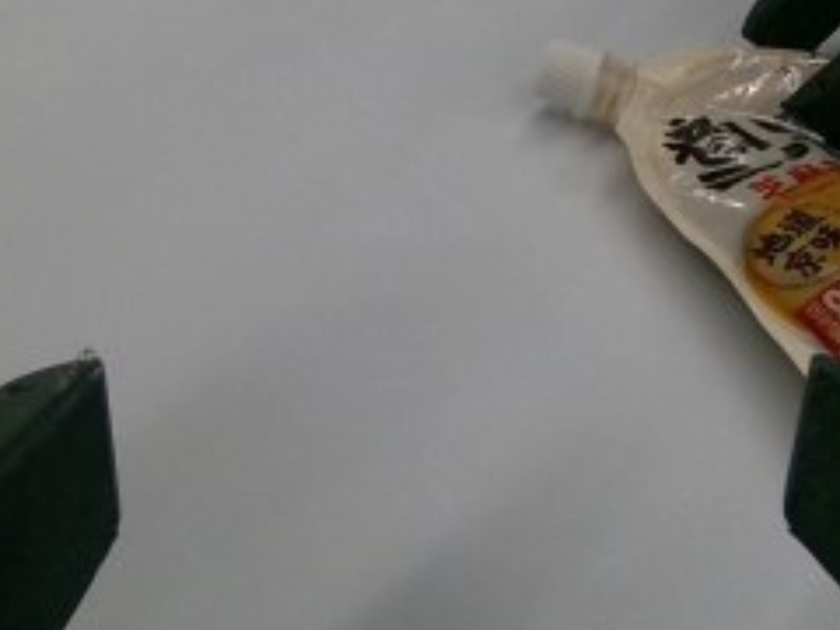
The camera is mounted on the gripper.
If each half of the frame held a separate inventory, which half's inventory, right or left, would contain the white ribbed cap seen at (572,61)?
right

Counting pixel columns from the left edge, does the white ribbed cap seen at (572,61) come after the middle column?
yes

